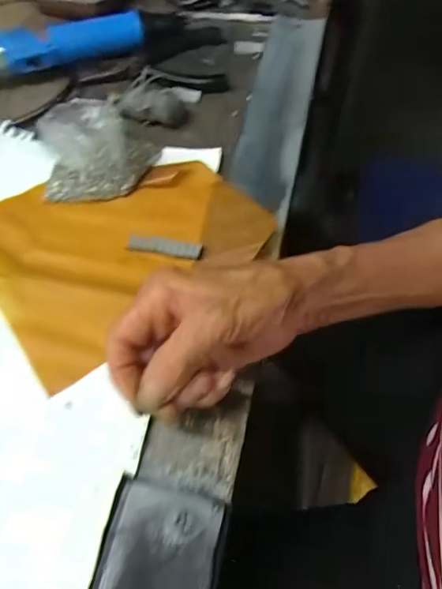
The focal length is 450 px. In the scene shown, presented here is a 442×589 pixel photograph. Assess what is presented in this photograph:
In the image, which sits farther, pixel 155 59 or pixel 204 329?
pixel 155 59

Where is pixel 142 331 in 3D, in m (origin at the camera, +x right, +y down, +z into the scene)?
(-0.042, 0.019, 0.239)

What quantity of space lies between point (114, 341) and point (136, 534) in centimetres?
10.2

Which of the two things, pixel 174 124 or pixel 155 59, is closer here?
pixel 174 124

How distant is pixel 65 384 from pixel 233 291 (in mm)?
134

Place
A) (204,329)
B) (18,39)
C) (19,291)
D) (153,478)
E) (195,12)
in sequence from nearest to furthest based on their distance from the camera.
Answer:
(204,329) < (153,478) < (19,291) < (18,39) < (195,12)

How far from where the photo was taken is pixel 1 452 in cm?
27.0

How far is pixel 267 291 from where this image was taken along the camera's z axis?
0.230 metres

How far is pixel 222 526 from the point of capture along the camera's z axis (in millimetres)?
237

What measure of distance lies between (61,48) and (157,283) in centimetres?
34.4

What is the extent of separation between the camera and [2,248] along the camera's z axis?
343mm

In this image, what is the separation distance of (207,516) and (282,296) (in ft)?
0.401

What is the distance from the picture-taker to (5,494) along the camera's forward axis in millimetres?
258

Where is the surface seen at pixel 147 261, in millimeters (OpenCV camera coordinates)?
(-55, -25, 337)

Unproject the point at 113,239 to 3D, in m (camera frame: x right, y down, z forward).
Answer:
(-0.083, -0.042, 0.348)

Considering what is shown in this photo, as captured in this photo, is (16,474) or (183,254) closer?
(16,474)

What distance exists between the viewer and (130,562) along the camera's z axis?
22.9 cm

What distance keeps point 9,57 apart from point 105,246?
0.799ft

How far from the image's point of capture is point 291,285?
240 millimetres

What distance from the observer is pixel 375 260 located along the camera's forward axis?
267 millimetres

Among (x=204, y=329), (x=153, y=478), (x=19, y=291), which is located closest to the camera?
(x=204, y=329)

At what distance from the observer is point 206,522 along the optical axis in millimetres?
235

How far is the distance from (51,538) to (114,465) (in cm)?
4.8
